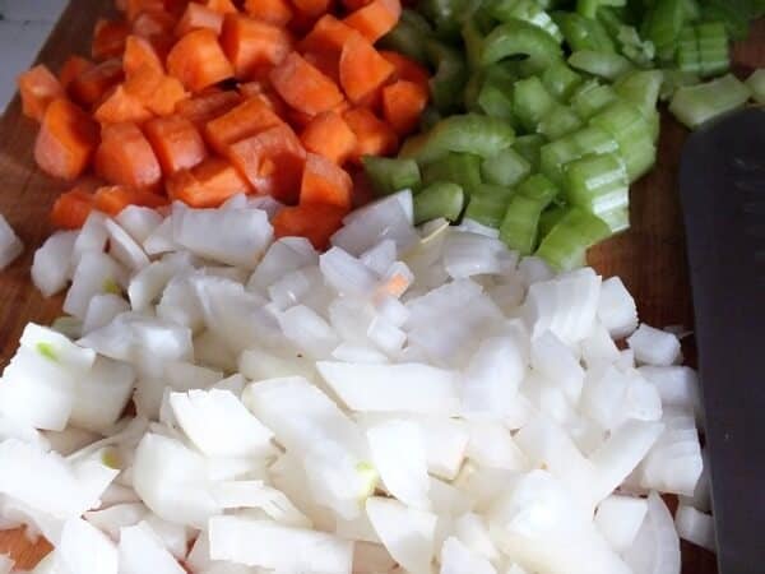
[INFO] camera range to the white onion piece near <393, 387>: 0.328 m.
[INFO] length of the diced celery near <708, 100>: 0.018 m.
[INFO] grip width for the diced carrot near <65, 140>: 0.014 m.
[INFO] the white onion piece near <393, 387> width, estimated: 0.009 m.
